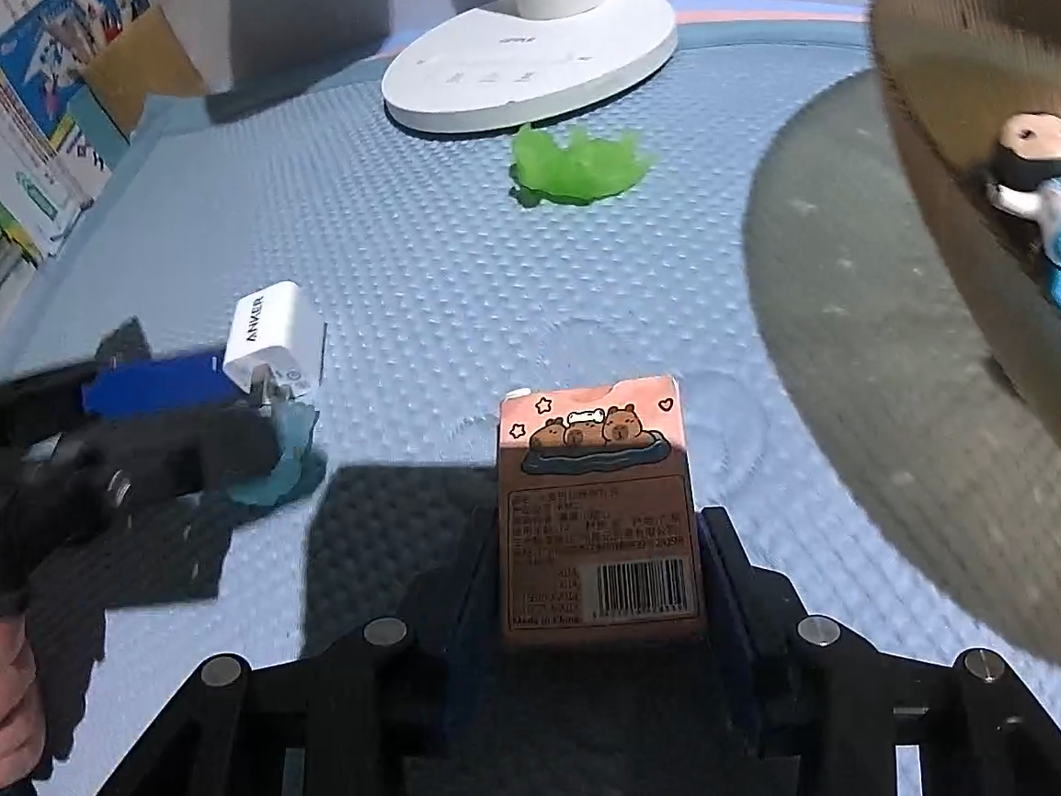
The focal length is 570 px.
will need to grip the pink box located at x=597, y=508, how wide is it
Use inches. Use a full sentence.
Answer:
From the image, the width of the pink box located at x=597, y=508 is estimated at 1.5 inches.
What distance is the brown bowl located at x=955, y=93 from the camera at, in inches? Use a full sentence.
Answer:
The distance between the lens and the brown bowl located at x=955, y=93 is 5.9 inches.
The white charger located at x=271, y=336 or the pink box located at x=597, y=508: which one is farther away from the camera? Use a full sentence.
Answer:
Of the white charger located at x=271, y=336 and the pink box located at x=597, y=508, the one with the larger depth is the white charger.
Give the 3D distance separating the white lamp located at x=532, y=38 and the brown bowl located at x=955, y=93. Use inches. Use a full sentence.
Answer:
Going straight from the white lamp located at x=532, y=38 to the brown bowl located at x=955, y=93 covers 7.8 inches.
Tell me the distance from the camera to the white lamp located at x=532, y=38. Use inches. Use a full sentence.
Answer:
From the lens, the white lamp located at x=532, y=38 is about 9.7 inches away.
